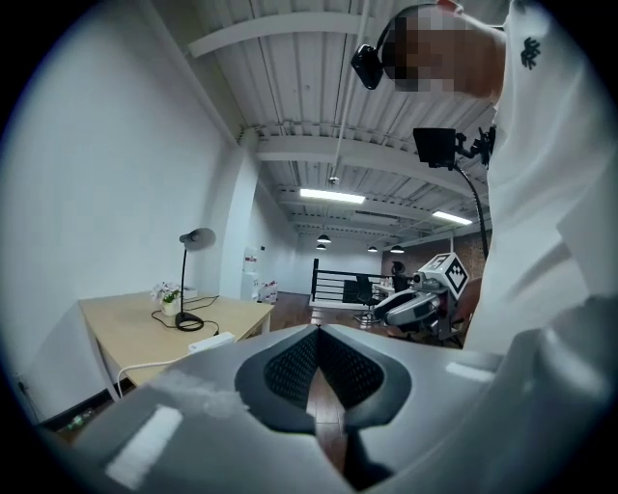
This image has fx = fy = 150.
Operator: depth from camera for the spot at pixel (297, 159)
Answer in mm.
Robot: 2004 millimetres
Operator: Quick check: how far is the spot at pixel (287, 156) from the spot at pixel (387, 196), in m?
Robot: 2.670 metres
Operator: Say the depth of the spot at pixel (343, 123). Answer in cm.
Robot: 130.6 centimetres
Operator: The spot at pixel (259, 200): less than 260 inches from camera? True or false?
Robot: true
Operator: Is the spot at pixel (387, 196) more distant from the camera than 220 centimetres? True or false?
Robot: true
